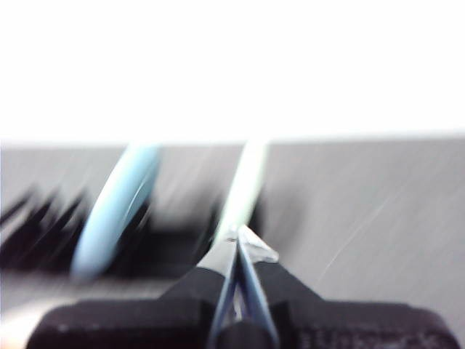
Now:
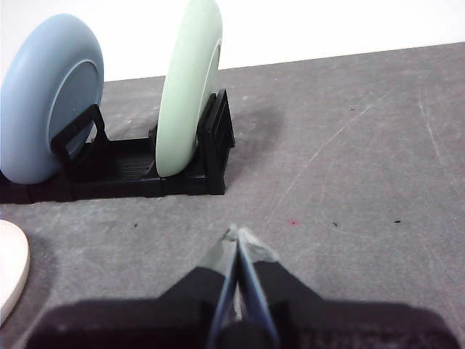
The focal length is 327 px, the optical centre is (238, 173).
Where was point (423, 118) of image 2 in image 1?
[433, 223]
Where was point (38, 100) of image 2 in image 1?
[118, 214]
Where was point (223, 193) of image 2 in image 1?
hidden
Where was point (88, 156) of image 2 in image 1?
[142, 237]
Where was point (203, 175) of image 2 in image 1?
hidden
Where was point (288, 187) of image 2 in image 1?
hidden
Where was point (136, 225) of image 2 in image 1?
hidden
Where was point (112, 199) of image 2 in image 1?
[163, 282]
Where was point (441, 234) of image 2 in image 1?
out of view
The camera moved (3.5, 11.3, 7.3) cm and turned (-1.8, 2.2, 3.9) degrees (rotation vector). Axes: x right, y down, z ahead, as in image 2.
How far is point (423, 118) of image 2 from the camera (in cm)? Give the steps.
Match in image 1: (433, 223)
Lens distortion: small
With the camera's turn undone = (433, 223) rotated by (1.8, -2.2, -3.9) degrees = (418, 199)
Disparity in y = 199 - 118 = 81 px
Pixels from centre = 199 - 173 = 26 px
Depth = (focal length * move down - pixels from centre * move ahead) / disparity = (327 * 11.3 - 26 * 7.3) / 81 = (3695.1 - 189.8) / 81 = 3505.3 / 81 = 43.3 cm
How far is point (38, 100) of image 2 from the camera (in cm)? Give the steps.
Match in image 1: (118, 214)
Lens distortion: small
With the camera's turn undone = (118, 214) rotated by (1.8, -2.2, -3.9) degrees = (107, 213)
Disparity in y = 213 - 100 = 113 px
Pixels from centre = 213 - 173 = 40 px
Depth = (focal length * move down - pixels from centre * move ahead) / disparity = (327 * 11.3 - 40 * 7.3) / 113 = (3695.1 - 292) / 113 = 3403.1 / 113 = 30.1 cm
